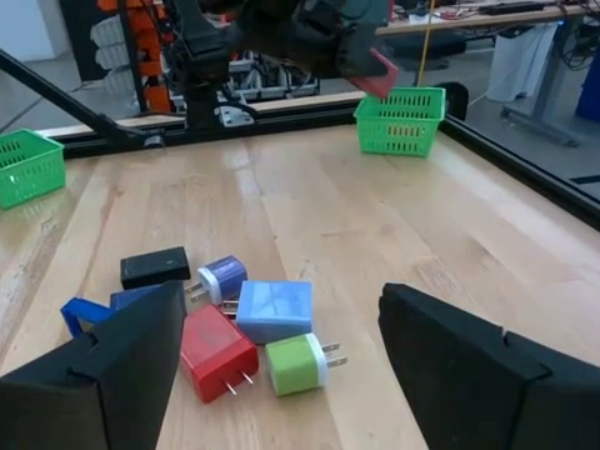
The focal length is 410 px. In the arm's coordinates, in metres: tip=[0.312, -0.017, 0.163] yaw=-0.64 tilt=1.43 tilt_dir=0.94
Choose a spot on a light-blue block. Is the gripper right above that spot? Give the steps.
Light-blue block: at (274, 308)
Spot straight below the gripper: below the picture
Offset right in the picture ≈ 0.000 m
Offset up in the picture ≈ 0.144 m
Picture right, in the arm's axes = (cos(yaw), sin(yaw)) = (cos(-0.64), sin(-0.64)) = (0.802, -0.597)
Picture up, in the arm's axes = (-sin(yaw), cos(yaw)) = (0.597, 0.802)
Move = offset right · picture right + offset up · picture up = 0.000 · (0.802, -0.597) + 0.144 · (0.597, 0.802) = (0.086, 0.115) m
Target = tip + move = (0.312, -0.017) + (0.086, 0.115) = (0.398, 0.098) m
Distance to move = √(0.086² + 0.115²) = 0.144 m
Lined up (within 0.02 m)? 0.144 ≥ 0.02, so no
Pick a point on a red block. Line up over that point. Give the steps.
Red block: at (218, 353)
Spot straight below the gripper: below the picture
Offset right in the picture ≈ -0.039 m
Offset up in the picture ≈ 0.107 m
Picture right, in the arm's axes = (cos(yaw), sin(yaw)) = (cos(-0.64), sin(-0.64)) = (0.802, -0.597)
Picture up, in the arm's axes = (-sin(yaw), cos(yaw)) = (0.597, 0.802)
Move = offset right · picture right + offset up · picture up = -0.039 · (0.802, -0.597) + 0.107 · (0.597, 0.802) = (0.033, 0.109) m
Target = tip + move = (0.312, -0.017) + (0.033, 0.109) = (0.345, 0.092) m
Distance to move = √(0.033² + 0.109²) = 0.114 m
Lined up before moving (within 0.02 m)? 0.114 ≥ 0.02, so no
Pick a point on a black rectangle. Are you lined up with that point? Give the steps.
Black rectangle: at (155, 265)
Spot straight below the gripper: below the picture
Offset right in the picture ≈ -0.103 m
Offset up in the picture ≈ 0.221 m
Picture right, in the arm's axes = (cos(yaw), sin(yaw)) = (cos(-0.64), sin(-0.64)) = (0.802, -0.597)
Picture up, in the arm's axes = (-sin(yaw), cos(yaw)) = (0.597, 0.802)
Move = offset right · picture right + offset up · picture up = -0.103 · (0.802, -0.597) + 0.221 · (0.597, 0.802) = (0.049, 0.239) m
Target = tip + move = (0.312, -0.017) + (0.049, 0.239) = (0.361, 0.222) m
Distance to move = √(0.049² + 0.239²) = 0.244 m
Lined up (within 0.02 m)? 0.244 ≥ 0.02, so no
